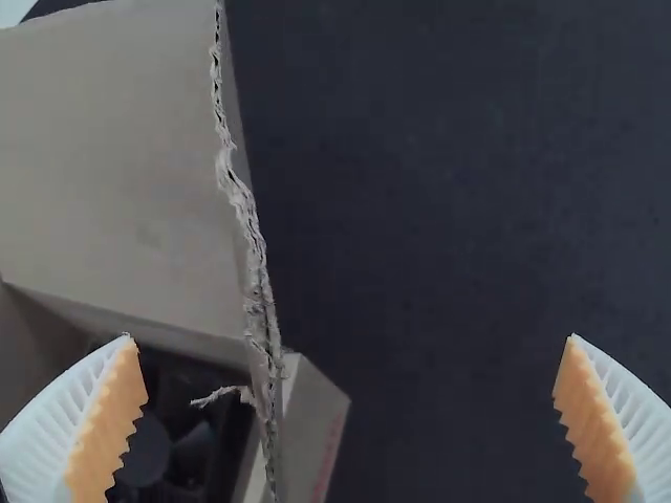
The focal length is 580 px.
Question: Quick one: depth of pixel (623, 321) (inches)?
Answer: 10.5 inches

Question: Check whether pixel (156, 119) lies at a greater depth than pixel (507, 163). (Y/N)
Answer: N

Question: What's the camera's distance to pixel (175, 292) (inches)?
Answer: 8.1 inches

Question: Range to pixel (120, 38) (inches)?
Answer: 5.6 inches

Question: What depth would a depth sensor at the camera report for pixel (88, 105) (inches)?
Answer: 6.4 inches

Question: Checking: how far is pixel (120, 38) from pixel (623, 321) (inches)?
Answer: 10.2 inches

